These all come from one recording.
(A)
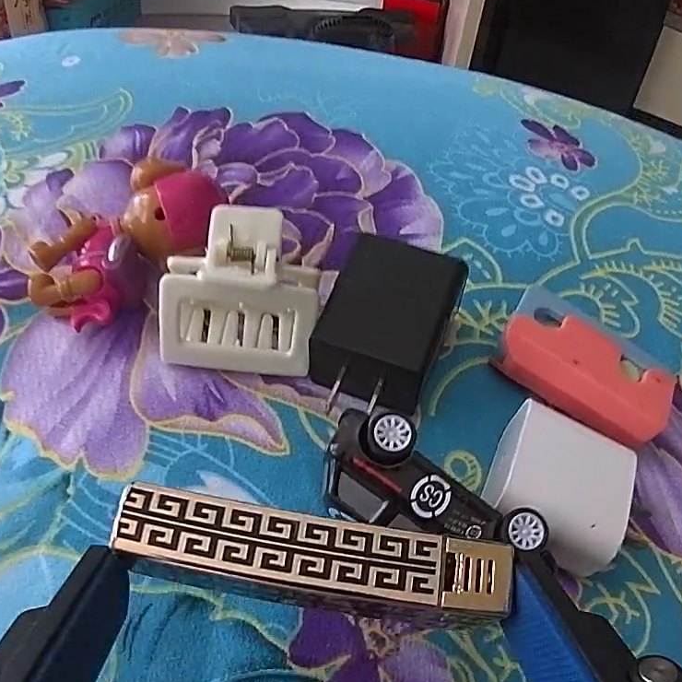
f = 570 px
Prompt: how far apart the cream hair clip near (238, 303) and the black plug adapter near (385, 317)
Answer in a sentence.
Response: The estimated distance from the black plug adapter near (385, 317) to the cream hair clip near (238, 303) is 4.7 centimetres.

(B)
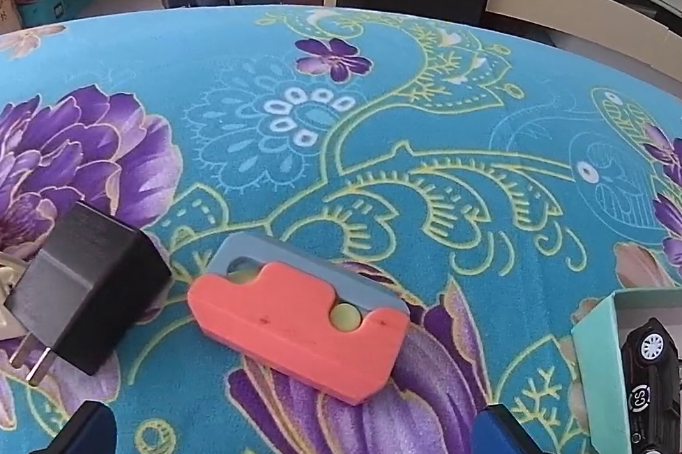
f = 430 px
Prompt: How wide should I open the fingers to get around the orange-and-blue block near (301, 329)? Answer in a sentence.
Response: The span of the orange-and-blue block near (301, 329) from edge to edge is 4.0 centimetres.

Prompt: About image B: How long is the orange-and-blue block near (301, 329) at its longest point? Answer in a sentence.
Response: A ruler laid along the orange-and-blue block near (301, 329) would read about 6.8 centimetres.

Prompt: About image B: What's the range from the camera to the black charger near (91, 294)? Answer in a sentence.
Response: The black charger near (91, 294) has a depth from the camera of 12.8 centimetres.

